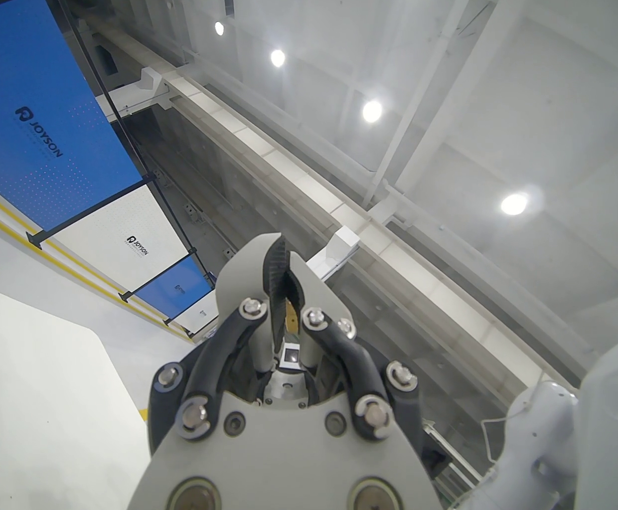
Is it more than 1.6m from the camera to the spot at pixel (156, 292)?

Yes

Is it more than 0.8m from the camera to the spot at pixel (78, 366)?

No

Is it more than 20m from the camera to the spot at pixel (161, 69)?

No

Is it more than 1m from the camera to the spot at pixel (62, 189)?

Yes

Is it more than 10m from the camera to the spot at pixel (244, 134)?

No

Is it more than 6m from the camera to the spot at pixel (127, 28)?

Yes

Estimate how far from the lens the spot at pixel (70, 222) is.

About 1.8m

Based on this photo, what's the distance between the spot at pixel (70, 222) and the spot at pixel (244, 134)?

About 7.3m

